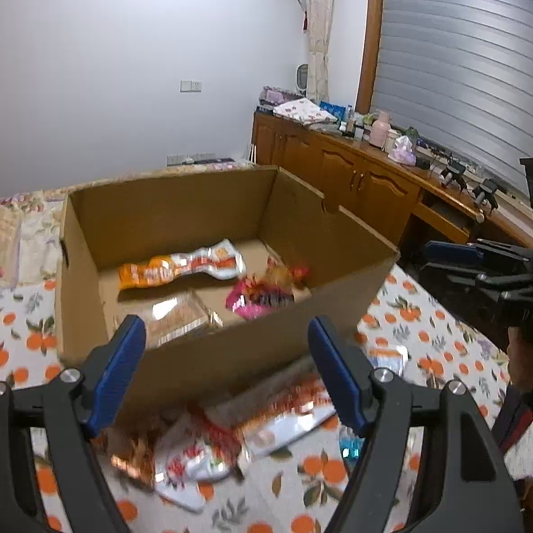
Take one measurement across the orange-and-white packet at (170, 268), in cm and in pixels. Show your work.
Physical size ~ 17.0 cm
Endpoints: (118, 277), (242, 257)
Size in the image = sqrt((242 - 118)**2 + (277 - 257)**2) = 126 px
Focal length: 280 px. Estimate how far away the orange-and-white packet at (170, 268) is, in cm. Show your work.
Depth = focal length * physical size / size in the image = 280 * 17.0 / 126 = 37.8 cm
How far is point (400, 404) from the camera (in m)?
0.057
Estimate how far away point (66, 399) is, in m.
0.061
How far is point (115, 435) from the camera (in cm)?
19.0
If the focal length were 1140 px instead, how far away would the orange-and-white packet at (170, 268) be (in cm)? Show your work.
Depth = focal length * physical size / size in the image = 1140 * 17.0 / 126 = 153.8 cm
